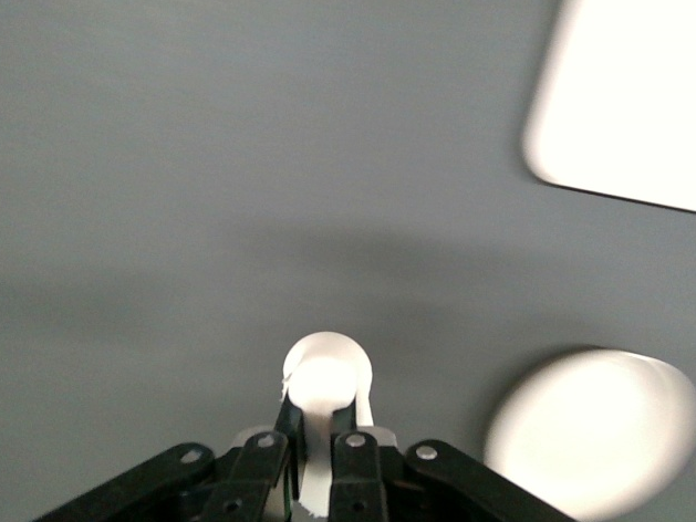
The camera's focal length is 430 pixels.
Of point (314, 110) and the bun near (328, 375), the one in front from the camera's view is the bun near (328, 375).
The distance from the camera to point (106, 461) is 0.380 m.
For point (151, 411) versus point (108, 143), the deeper object is point (151, 411).
Of point (380, 486) and point (329, 398), nearest the camera position is point (380, 486).
The Euclidean distance from the bun near (328, 375) to point (380, 486) measures 0.050 m.
The image puts point (564, 105) at a depth of 0.329 m.
